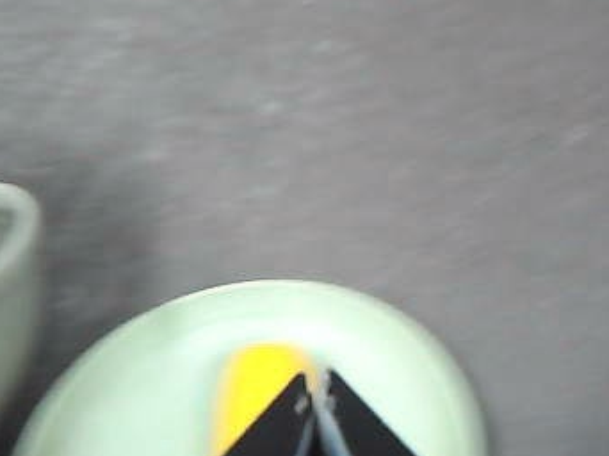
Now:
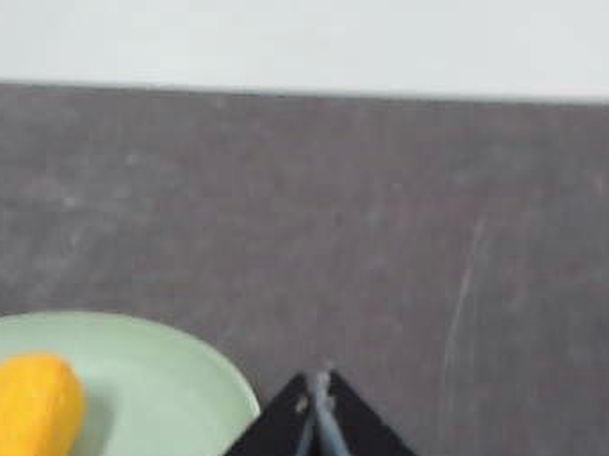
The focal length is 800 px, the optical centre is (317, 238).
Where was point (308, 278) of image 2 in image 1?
[508, 221]
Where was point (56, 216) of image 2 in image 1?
[257, 127]
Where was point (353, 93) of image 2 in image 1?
out of view
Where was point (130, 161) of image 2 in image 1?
[321, 49]
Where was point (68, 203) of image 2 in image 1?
[267, 110]
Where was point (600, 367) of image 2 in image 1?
out of view
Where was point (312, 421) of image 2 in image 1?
on the gripper
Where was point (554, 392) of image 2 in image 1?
out of view
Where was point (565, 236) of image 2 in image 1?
out of view
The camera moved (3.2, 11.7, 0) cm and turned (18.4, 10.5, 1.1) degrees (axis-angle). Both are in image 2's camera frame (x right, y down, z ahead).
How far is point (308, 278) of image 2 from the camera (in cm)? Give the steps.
Match in image 1: (508, 221)
Lens distortion: small
Without the rotation = (508, 221) rotated by (-18.4, -10.5, -1.1) degrees = (364, 481)
Shift in y = 481 - 278 = 203 px
Pixels from centre = 481 - 238 = 243 px
Depth = (focal length · move down - pixels from centre · move ahead) / shift = (800 · 11.7 - 243 · 0) / 203 = (9360 - 0) / 203 = 9360 / 203 = 46.1 cm
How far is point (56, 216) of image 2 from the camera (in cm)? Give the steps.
Match in image 1: (257, 127)
Lens distortion: small
Without the rotation = (257, 127) rotated by (-18.4, -10.5, -1.1) degrees = (104, 390)
Shift in y = 390 - 216 = 174 px
Pixels from centre = 390 - 238 = 152 px
Depth = (focal length · move down - pixels from centre · move ahead) / shift = (800 · 11.7 - 152 · 0) / 174 = (9360 - 0) / 174 = 9360 / 174 = 53.8 cm
